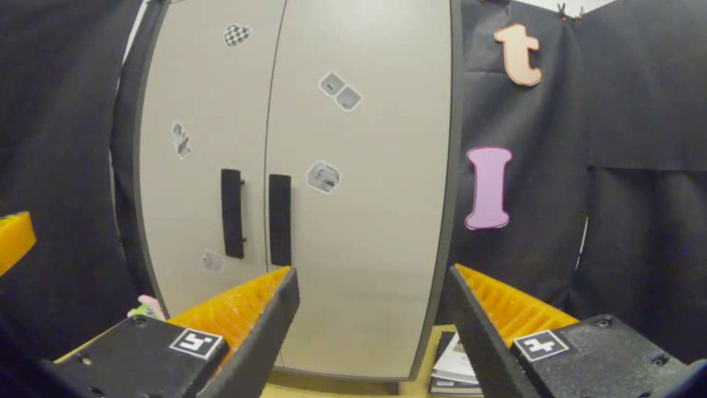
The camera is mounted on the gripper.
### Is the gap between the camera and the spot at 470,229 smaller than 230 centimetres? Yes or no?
Yes

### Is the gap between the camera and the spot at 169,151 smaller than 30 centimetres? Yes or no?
No

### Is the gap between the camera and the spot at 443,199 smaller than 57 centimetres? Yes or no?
Yes

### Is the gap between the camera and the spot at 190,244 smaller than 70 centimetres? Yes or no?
Yes

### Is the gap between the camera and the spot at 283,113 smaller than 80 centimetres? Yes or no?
Yes

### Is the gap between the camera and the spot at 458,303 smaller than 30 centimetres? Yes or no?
Yes

